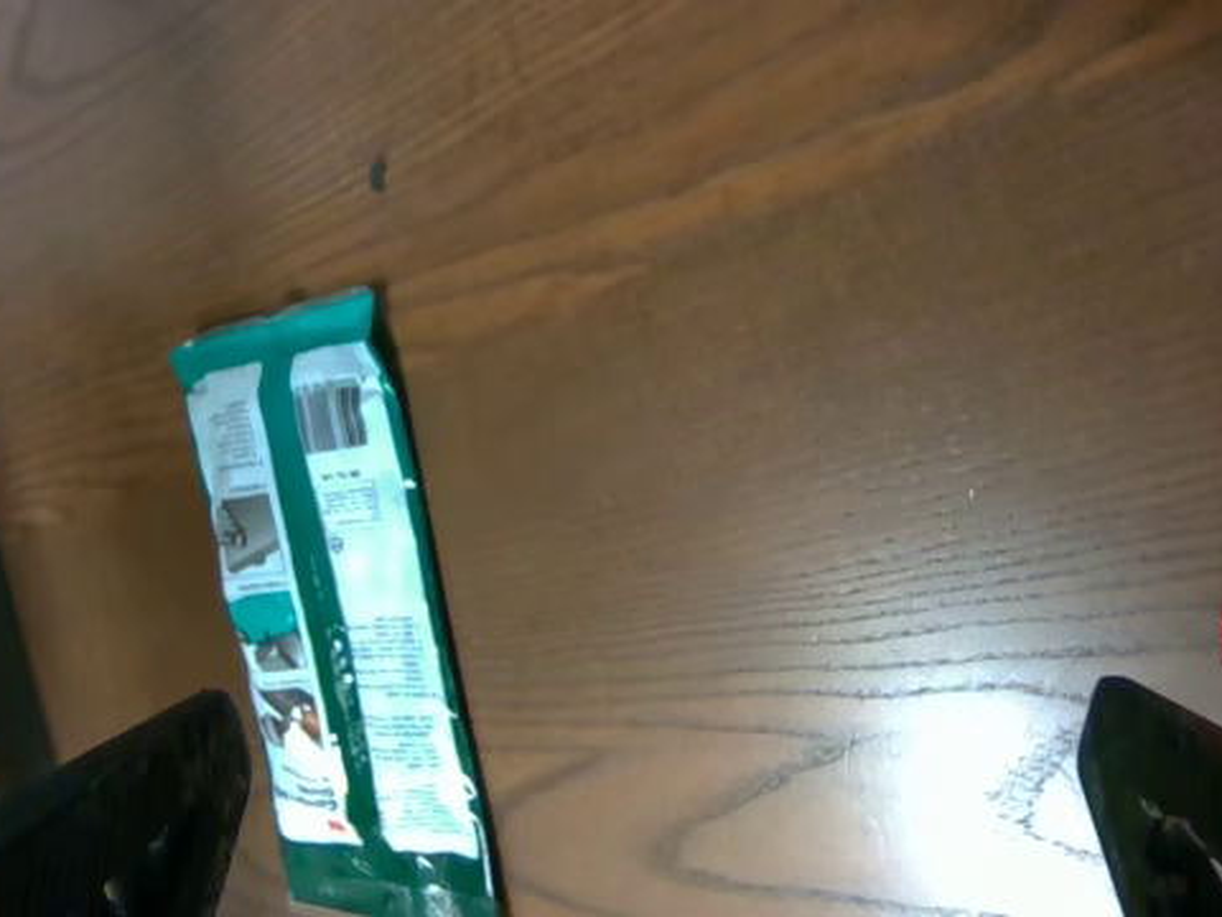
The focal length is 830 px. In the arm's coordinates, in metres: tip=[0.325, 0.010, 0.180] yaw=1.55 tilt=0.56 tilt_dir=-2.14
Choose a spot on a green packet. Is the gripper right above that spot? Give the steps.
Green packet: at (332, 587)
Spot straight below the gripper: (938, 491)
Gap right in the image ≈ -0.265 m
Gap up in the image ≈ -0.069 m
Image right, in the arm's axes = (cos(yaw), sin(yaw)) = (cos(1.55), sin(1.55)) = (0.021, 1.000)
Image up, in the arm's axes = (-sin(yaw), cos(yaw)) = (-1.000, 0.021)
Move = gap right × image right + gap up × image up = -0.265 × (0.021, 1.000) + (-0.069) × (-1.000, 0.021) = (0.063, -0.266) m
Goal = tip + move = (0.325, 0.010) + (0.063, -0.266) = (0.388, -0.256) m
Distance to move = √(0.063² + (-0.266)²) = 0.273 m
Lined up (within 0.02 m)? 0.273 ≥ 0.02, so no
